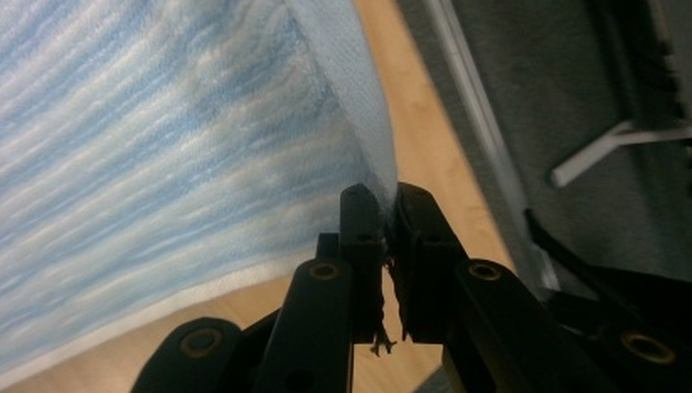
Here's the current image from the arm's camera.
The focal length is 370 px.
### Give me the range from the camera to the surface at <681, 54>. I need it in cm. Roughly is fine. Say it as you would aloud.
one hundred twenty-three centimetres

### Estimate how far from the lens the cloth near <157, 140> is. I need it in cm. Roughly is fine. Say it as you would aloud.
twenty-six centimetres

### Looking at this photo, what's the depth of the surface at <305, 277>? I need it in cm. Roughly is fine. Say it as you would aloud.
seven centimetres

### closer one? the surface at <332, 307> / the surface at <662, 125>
the surface at <332, 307>

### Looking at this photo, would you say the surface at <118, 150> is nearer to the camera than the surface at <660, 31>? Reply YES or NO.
YES

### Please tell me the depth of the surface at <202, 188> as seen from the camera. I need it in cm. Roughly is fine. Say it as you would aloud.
twenty-seven centimetres

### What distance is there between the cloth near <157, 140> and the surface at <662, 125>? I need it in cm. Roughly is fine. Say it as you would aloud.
one hundred eighty-two centimetres

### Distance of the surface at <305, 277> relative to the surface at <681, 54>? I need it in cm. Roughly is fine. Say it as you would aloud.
one hundred seventy centimetres

